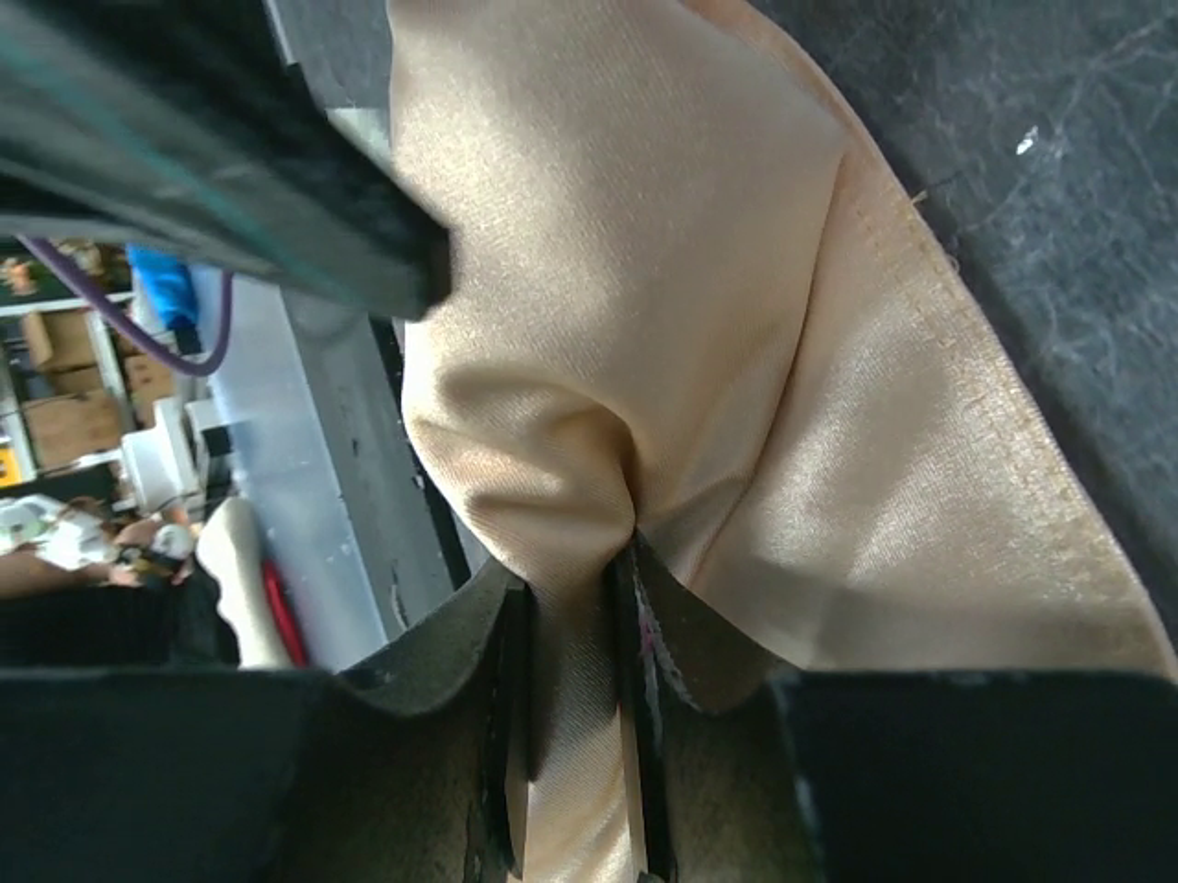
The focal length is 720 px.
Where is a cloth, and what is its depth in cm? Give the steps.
Location: (709, 339)
Opposite edges: (431, 470), (952, 272)
Span in pixels = √((952 - 431)² + (470 - 272)²) = 557 px
Physical span ≈ 8.0 cm
Distance from the camera = focal length × physical span / span in pixels = 720 × 8.0 / 557 = 10.3 cm
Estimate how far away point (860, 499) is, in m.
0.112
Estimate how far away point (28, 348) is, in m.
3.001
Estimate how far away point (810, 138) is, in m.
0.097
